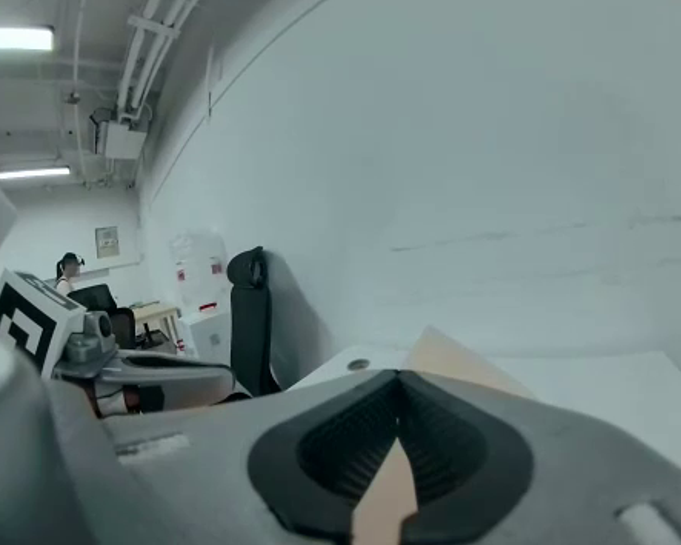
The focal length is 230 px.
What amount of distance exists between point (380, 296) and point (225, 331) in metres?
1.04

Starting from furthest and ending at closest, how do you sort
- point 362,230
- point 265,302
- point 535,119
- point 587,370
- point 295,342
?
point 295,342 → point 265,302 → point 362,230 → point 535,119 → point 587,370

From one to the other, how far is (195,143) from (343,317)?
1.77 m

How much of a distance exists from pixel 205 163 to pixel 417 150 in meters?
1.52

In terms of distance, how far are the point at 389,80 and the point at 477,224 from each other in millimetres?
505

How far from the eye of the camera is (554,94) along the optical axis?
0.939 ft

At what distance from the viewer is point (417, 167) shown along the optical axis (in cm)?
55.4

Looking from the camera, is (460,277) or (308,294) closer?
(460,277)

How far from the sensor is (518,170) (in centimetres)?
39.0

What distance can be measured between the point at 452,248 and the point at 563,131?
395mm

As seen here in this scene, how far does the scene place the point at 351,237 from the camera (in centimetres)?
74.5

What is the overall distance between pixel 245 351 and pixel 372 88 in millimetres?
1125

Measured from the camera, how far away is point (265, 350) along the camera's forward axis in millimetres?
881

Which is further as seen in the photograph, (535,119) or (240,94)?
(240,94)

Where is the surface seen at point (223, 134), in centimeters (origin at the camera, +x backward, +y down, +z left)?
(-123.9, -78.9, 73.7)

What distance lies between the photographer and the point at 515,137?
1.232 feet

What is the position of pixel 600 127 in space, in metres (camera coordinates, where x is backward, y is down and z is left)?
(-0.237, -0.312, -0.540)

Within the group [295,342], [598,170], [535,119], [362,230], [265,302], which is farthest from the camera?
[295,342]

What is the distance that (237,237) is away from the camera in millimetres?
1251

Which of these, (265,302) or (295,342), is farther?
(295,342)

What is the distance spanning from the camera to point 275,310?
1118mm

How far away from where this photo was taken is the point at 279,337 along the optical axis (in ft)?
3.79

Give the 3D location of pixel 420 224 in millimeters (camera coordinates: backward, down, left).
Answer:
(-583, -130, -211)
